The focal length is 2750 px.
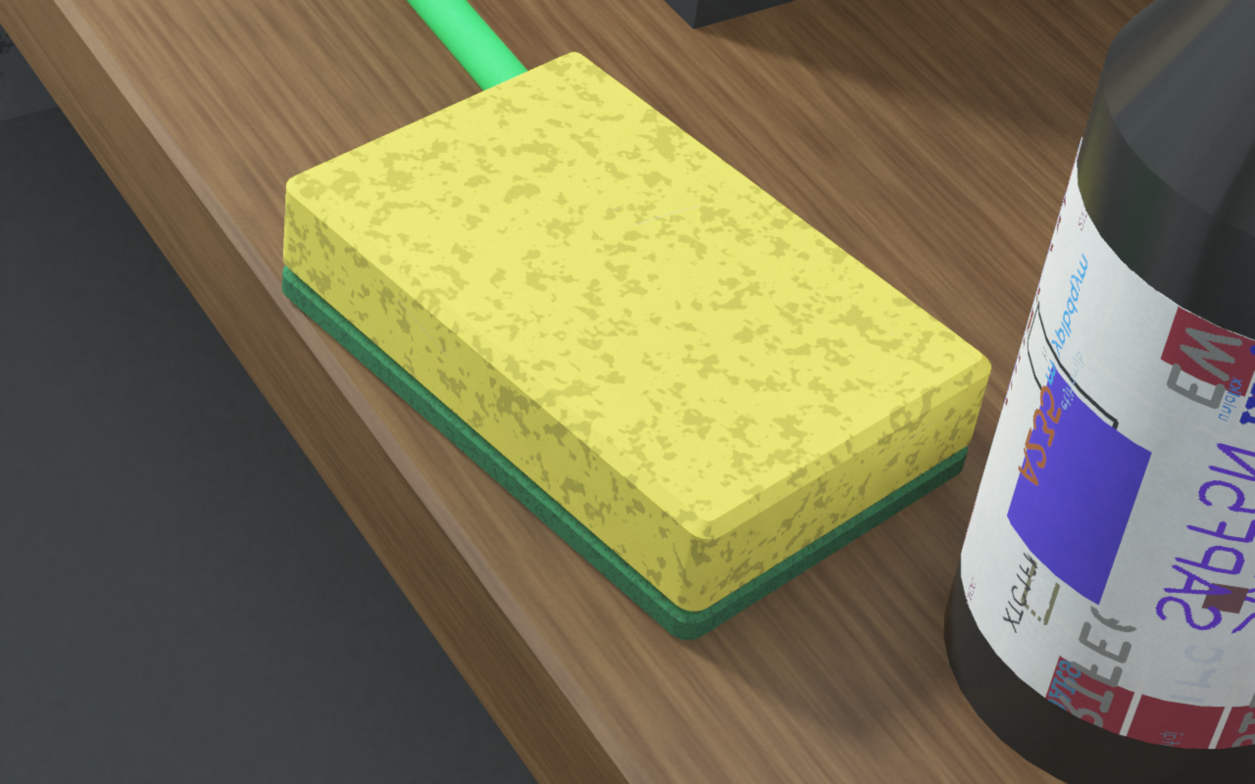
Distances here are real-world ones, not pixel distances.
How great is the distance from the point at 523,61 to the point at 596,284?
0.103 m

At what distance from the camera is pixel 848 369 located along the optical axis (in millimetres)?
459

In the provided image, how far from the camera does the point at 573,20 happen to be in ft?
1.865

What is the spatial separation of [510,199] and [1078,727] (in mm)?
136

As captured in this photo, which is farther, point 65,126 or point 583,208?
point 65,126

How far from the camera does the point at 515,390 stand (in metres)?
0.450

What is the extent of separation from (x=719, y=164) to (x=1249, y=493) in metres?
0.142

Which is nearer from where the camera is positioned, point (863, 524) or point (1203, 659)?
point (1203, 659)

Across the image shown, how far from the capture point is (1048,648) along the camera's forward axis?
420 millimetres

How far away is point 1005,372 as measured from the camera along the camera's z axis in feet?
1.653

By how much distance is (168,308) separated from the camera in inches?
66.68

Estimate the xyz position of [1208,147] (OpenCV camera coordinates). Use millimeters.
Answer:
(76, -32, 361)

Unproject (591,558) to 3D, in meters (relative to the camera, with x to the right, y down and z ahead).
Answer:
(-0.006, 0.027, 0.454)

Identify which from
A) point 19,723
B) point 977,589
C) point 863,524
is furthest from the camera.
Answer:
point 19,723

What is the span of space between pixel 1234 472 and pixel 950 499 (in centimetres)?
9.9

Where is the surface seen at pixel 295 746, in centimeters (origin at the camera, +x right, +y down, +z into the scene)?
(-17.6, 18.8, 145.5)

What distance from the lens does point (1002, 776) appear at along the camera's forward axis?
1.421 feet

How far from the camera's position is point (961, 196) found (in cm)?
54.1

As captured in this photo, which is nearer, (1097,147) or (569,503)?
(1097,147)

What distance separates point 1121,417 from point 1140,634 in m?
0.039

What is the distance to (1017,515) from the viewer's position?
0.417 meters

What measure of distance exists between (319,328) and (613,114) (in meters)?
0.067

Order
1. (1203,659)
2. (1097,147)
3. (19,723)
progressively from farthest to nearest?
(19,723)
(1203,659)
(1097,147)
